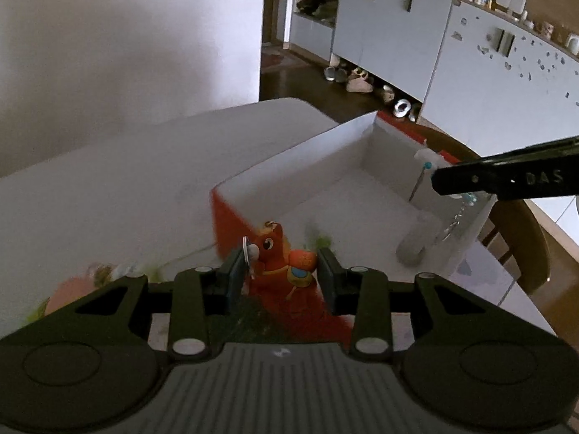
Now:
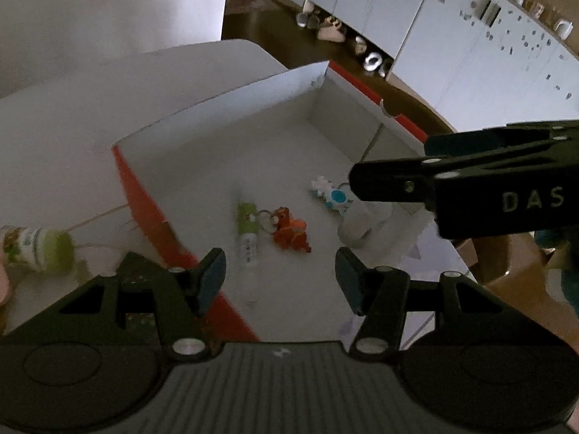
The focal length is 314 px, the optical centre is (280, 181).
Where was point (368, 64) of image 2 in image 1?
[398, 111]
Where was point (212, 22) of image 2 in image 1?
[250, 84]
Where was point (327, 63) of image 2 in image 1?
[375, 113]
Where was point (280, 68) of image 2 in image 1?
[329, 121]
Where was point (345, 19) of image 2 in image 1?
[371, 69]
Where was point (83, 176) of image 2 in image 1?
[167, 222]
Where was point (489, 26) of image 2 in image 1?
[506, 55]
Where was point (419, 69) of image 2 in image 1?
[446, 110]
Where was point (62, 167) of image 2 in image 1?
[143, 214]
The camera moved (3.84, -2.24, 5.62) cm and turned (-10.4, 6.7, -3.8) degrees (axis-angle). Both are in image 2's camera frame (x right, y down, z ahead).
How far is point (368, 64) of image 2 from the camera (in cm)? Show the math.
In image 1: (398, 111)
Lens distortion: too large to triangulate
Estimated depth ≈ 204.7 cm
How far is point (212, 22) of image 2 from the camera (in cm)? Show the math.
In image 1: (250, 84)
Lens distortion: too large to triangulate
Estimated depth ≈ 121.2 cm
